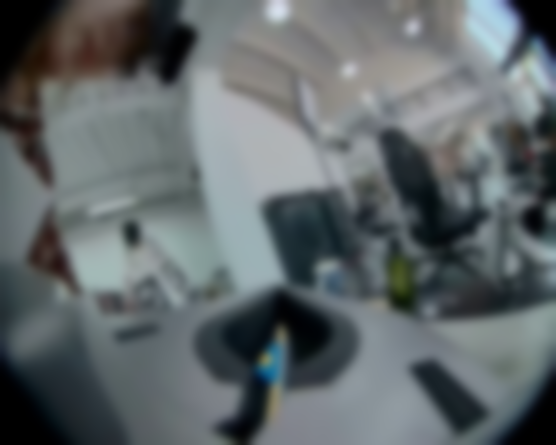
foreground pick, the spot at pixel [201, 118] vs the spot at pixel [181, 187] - The spot at pixel [201, 118].
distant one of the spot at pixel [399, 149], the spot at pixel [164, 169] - The spot at pixel [164, 169].
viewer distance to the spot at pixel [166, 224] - 330.5 centimeters.
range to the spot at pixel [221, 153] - 71.1 centimeters.
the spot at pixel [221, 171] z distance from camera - 69.1 centimeters.
